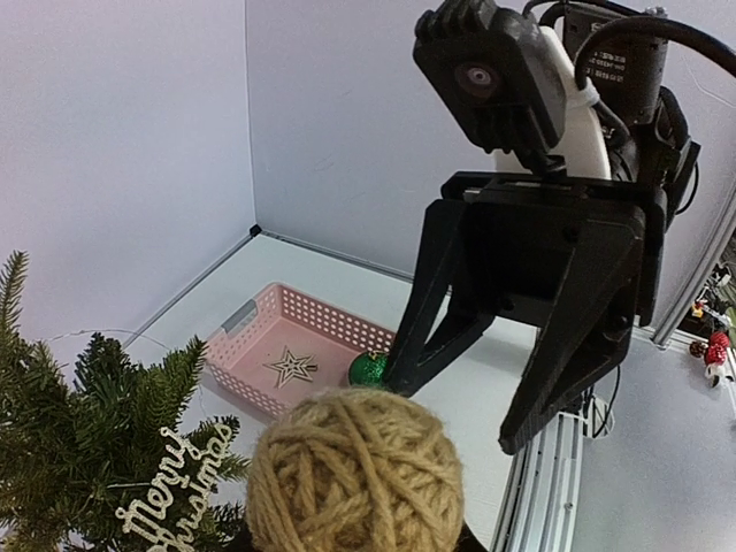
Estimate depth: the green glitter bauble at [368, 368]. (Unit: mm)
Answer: about 578 mm
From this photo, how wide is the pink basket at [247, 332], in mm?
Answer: about 223 mm
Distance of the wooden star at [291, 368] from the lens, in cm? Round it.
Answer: about 65 cm
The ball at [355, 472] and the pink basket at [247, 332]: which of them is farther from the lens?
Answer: the pink basket
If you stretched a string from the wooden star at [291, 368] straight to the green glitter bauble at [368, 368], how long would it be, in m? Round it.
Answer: about 0.15 m
